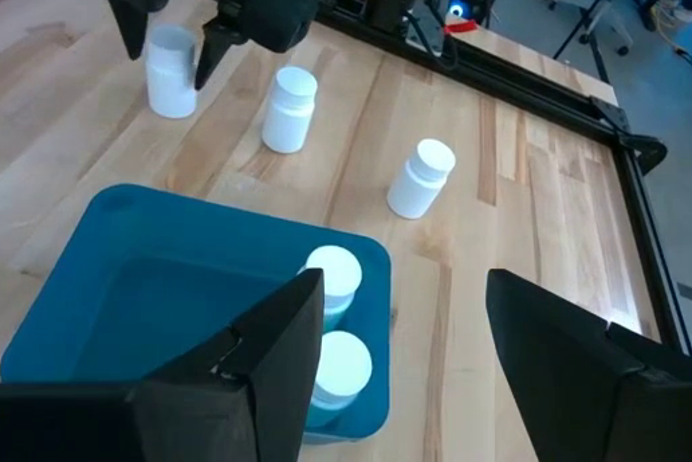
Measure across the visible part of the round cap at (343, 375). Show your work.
Physical size ~ 3.7 cm
Opposite edges: (339, 404), (350, 333)
Apparent size = sqrt((350 - 339)**2 + (404 - 333)**2) = 72 px
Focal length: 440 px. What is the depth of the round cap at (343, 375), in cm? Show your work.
Distance from the camera = focal length * physical size / apparent size = 440 * 3.7 / 72 = 22.6 cm
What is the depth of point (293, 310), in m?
0.079
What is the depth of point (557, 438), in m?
0.078
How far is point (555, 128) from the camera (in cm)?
60.1
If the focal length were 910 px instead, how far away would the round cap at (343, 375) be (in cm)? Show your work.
Distance from the camera = focal length * physical size / apparent size = 910 * 3.7 / 72 = 46.8 cm
